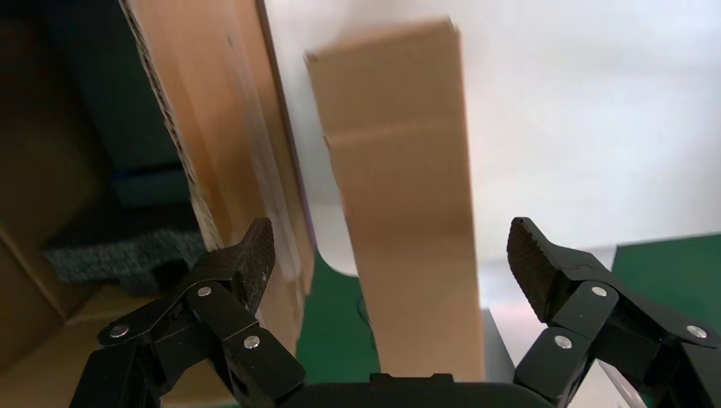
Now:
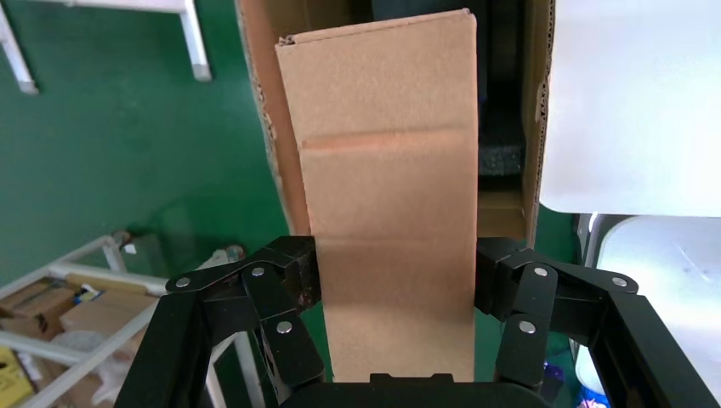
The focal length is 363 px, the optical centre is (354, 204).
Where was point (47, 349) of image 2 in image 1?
out of view
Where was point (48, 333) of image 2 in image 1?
out of view
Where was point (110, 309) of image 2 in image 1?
out of view
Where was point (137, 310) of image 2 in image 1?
out of view
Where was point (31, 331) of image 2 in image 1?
out of view
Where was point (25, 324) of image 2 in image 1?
out of view
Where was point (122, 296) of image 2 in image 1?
out of view
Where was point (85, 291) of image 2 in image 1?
out of view
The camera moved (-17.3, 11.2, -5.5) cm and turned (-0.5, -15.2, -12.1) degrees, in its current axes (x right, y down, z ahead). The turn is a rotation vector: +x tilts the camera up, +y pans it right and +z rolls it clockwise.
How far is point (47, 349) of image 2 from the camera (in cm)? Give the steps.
Same point in image 1: out of view, so can't triangulate
Depth by eye ≈ 113.5 cm
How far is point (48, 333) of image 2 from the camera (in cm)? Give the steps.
Same point in image 1: out of view, so can't triangulate
Depth by eye ≈ 129.8 cm
